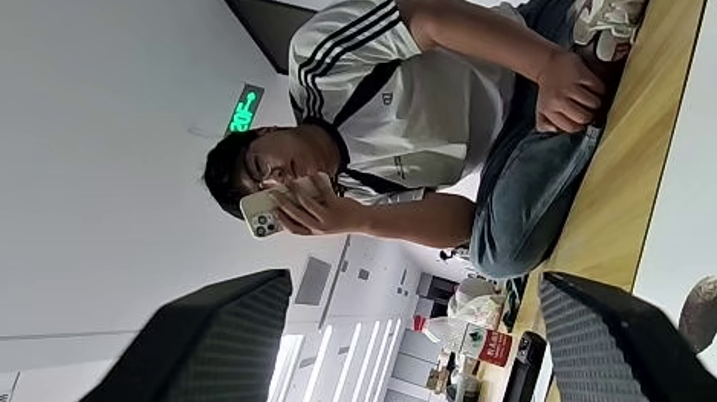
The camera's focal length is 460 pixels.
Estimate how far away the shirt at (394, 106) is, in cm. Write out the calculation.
Physical size ≈ 47.5 cm
Edges: (297, 32), (477, 169)
Size in pixels = √((477 - 297)² + (169 - 32)²) = 226 px
Distance = focal length · physical size / size in pixels = 460 · 47.5 / 226 = 96.7 cm
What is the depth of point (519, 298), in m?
1.146
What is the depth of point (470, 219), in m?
0.977
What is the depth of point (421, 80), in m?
0.959
